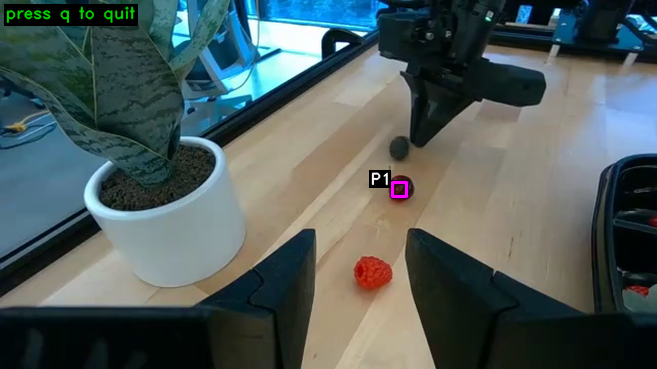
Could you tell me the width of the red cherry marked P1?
Best guess: 2.3 cm.
